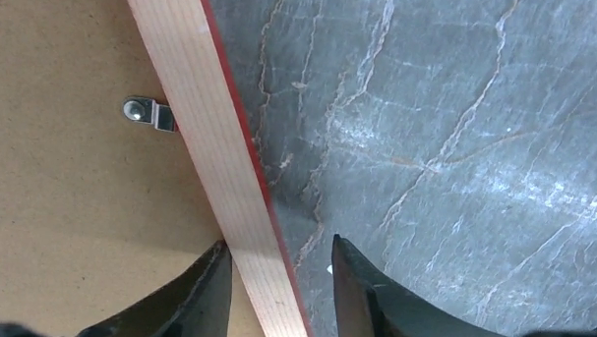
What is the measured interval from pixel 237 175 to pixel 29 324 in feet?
0.35

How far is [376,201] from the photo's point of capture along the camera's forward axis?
0.518ft

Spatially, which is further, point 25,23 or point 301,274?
point 301,274

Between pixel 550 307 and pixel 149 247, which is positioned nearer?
pixel 149 247

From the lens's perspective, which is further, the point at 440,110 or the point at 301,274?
the point at 301,274

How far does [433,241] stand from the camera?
17.2 centimetres

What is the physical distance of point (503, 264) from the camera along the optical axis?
0.602 ft

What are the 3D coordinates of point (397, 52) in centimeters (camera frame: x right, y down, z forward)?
(3.0, -3.5, 13.0)

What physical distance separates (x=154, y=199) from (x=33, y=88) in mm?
46

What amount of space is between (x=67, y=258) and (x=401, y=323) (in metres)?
0.12

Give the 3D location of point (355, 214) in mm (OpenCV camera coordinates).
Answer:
(21, 17, 160)

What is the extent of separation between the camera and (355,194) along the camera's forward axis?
15.5cm

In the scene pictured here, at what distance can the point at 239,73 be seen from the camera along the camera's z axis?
127mm

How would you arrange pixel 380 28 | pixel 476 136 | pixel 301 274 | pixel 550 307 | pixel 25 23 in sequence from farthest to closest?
pixel 550 307, pixel 301 274, pixel 476 136, pixel 380 28, pixel 25 23

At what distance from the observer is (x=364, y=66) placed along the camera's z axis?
0.13 m

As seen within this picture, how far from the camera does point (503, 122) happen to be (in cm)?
14.7

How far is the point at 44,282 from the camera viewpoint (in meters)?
0.15

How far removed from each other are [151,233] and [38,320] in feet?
0.21

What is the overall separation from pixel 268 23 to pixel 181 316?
0.08m

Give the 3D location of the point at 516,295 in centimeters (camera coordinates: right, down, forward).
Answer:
(10.1, 5.9, 19.6)

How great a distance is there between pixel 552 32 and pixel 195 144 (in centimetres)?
11.3

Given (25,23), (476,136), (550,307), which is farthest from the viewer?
(550,307)

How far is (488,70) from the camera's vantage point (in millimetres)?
137
